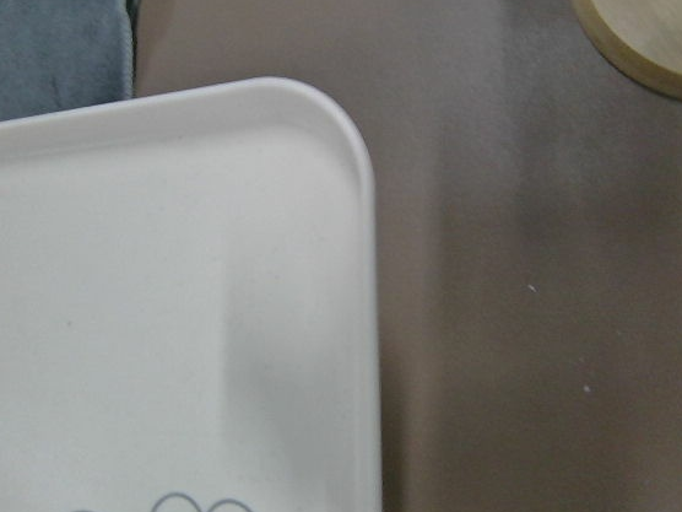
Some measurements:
Distance of the spot at pixel x=409, y=63 from the lens? (Unit: centimeters) A rough figure will do.
Answer:
29
i need the depth for the spot at pixel x=653, y=42
(Unit: centimeters) A rough figure will do.
Answer:
26
Estimate the distance between the camera and the spot at pixel x=618, y=265. (Unit: centimeters) A rough figure will do.
Answer:
25
quick q: the spot at pixel x=531, y=303 under 60 centimeters from the cam?
Answer:
Yes.
